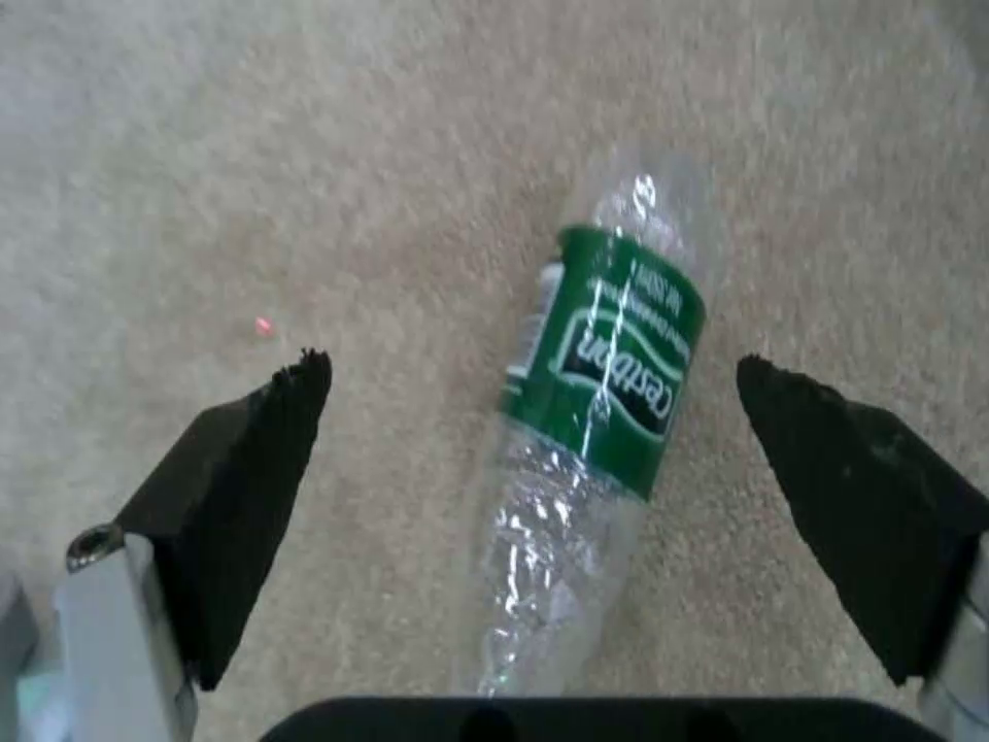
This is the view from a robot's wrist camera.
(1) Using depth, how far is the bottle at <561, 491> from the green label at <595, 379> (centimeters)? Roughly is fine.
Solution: 3 cm
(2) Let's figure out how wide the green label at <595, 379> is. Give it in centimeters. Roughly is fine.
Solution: 6 cm
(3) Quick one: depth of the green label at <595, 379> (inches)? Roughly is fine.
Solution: 7 in
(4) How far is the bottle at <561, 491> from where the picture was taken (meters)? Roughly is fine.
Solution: 0.17 m
